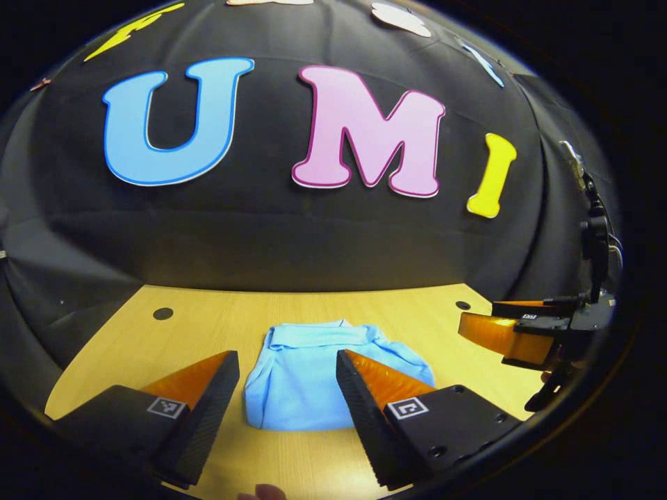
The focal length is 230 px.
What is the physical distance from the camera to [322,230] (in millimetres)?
475

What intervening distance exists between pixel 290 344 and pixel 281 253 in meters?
0.225

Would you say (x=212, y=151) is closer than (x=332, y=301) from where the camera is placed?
Yes

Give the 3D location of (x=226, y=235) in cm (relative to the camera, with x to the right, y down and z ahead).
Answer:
(-22.4, -3.7, 42.7)

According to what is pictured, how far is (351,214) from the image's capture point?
0.471 metres

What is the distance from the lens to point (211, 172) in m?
0.348

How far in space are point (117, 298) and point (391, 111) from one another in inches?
35.43

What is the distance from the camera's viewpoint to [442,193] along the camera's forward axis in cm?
48.6

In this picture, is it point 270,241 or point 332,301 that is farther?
point 332,301

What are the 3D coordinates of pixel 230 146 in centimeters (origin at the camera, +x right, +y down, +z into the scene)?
(-17.9, -21.9, 33.5)

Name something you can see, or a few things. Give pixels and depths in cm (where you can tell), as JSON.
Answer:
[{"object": "blue shirt", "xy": [303, 385], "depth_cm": 28.2}, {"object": "wooden bench", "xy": [276, 462]}]

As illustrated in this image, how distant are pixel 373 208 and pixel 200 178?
363mm

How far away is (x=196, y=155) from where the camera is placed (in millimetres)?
318

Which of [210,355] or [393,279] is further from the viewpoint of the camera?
[393,279]

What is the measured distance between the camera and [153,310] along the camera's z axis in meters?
0.385

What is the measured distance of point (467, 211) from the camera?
529mm

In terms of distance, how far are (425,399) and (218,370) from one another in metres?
0.111

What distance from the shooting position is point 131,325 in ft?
1.032
